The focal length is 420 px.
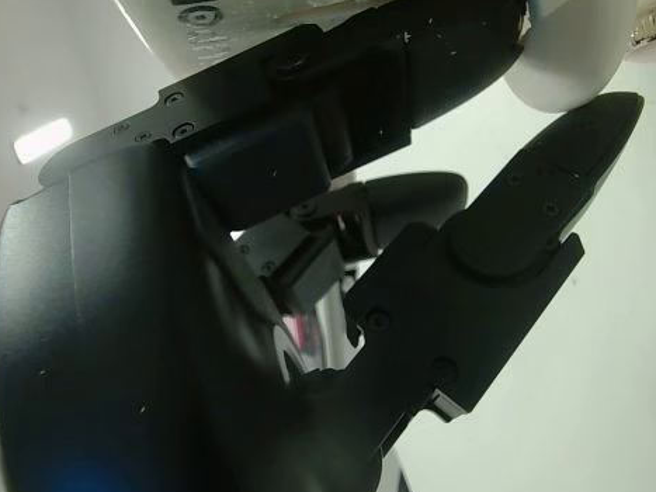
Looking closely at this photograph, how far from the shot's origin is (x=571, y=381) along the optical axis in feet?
0.671

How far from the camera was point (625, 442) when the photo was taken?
18.3 centimetres

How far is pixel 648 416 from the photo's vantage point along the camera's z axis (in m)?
0.170

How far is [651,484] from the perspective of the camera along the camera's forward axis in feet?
0.576

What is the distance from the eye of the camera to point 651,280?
0.510 feet

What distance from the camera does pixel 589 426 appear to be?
0.200 m

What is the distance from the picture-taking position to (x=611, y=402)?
0.606ft
